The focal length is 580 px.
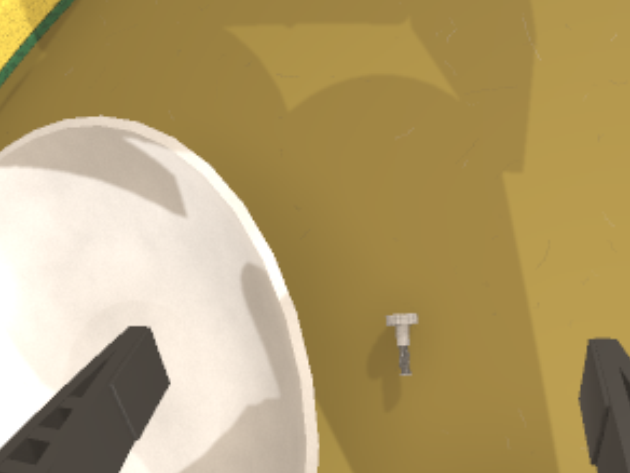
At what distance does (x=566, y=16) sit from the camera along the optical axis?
0.178 meters

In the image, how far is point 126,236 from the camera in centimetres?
20.6

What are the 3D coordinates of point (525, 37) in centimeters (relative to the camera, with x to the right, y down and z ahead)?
(6.8, -6.9, 18.2)

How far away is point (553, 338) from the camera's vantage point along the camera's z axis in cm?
16.2

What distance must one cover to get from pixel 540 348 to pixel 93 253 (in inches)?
6.36

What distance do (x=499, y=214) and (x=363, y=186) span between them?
45mm

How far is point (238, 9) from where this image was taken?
0.224 m

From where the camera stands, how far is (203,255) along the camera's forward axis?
0.189 metres

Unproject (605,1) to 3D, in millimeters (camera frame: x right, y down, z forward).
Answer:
(96, -85, 175)

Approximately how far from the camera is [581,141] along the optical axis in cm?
16.9

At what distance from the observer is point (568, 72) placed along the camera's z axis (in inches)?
6.87

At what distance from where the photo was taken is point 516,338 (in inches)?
6.51
